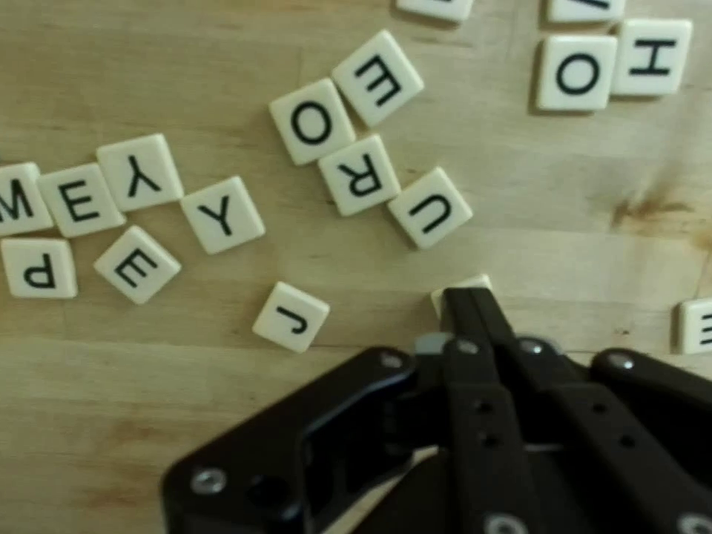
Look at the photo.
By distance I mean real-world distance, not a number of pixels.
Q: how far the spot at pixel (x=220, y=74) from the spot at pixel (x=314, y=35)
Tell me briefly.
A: roughly 2.7 centimetres
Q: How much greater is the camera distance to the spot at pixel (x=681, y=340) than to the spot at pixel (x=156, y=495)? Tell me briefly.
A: By about 9.8 centimetres.
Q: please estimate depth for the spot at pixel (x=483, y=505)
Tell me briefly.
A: Roughly 7.1 centimetres from the viewpoint.
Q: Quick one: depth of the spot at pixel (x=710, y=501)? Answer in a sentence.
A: The camera is 7.2 centimetres from the spot at pixel (x=710, y=501).
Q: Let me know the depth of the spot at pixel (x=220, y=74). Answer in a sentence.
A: I'd estimate 14.7 centimetres.
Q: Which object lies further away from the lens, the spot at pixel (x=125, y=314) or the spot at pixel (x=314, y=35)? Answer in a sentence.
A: The more distant is the spot at pixel (x=125, y=314).
